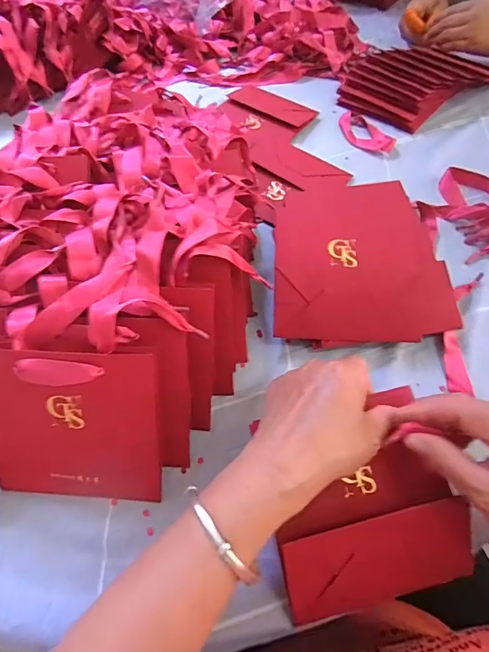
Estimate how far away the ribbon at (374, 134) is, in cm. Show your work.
Edges: (340, 117), (390, 152)
Actual span ~ 9.1 cm
Span in the image = sqrt((390 - 340)**2 + (152 - 117)**2) = 61 px
Focal length ~ 380 px
Distance from the camera = focal length * actual span / span in the image = 380 * 9.1 / 61 = 56.7 cm
